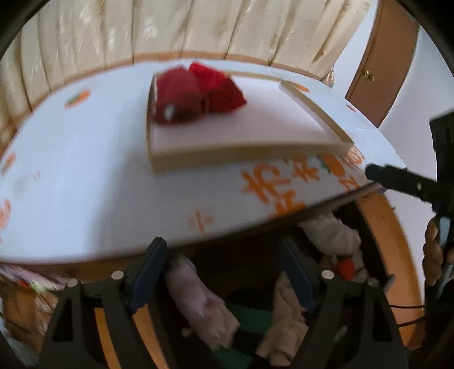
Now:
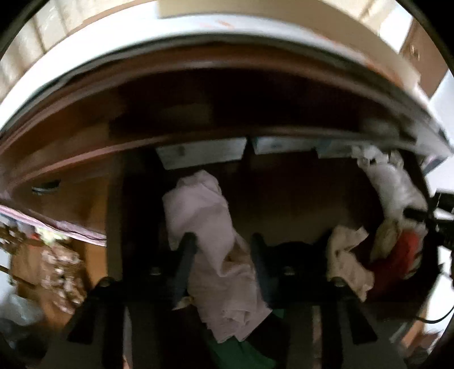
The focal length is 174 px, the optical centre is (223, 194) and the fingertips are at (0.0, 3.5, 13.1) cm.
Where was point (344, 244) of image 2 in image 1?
[285, 283]
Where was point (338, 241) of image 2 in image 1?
[282, 281]
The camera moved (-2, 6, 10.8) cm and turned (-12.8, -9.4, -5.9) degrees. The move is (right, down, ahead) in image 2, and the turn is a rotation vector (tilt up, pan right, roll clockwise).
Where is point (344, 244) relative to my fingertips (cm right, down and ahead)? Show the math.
Same point in image 1: (285, 283)
Lens distortion: too large to triangulate
Estimated depth ≈ 16.9 cm
Right of the camera ≈ 14.8 cm
Down from the camera ≈ 6.1 cm
Offset = (right, down, depth) − fingertips = (14.8, 6.1, 16.9) − (0.0, 3.5, 13.1) = (14.8, 2.6, 3.8) cm
Is that point where the fingertips would close? no
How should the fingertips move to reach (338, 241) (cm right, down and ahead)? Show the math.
Same point in image 1: (282, 281)
Lens distortion: too large to triangulate
Estimated depth ≈ 17.0 cm
Right of the camera ≈ 13.9 cm
Down from the camera ≈ 5.7 cm
Offset = (right, down, depth) − fingertips = (13.9, 5.7, 17.0) − (0.0, 3.5, 13.1) = (13.9, 2.2, 3.9) cm
Is that point where the fingertips would close? no
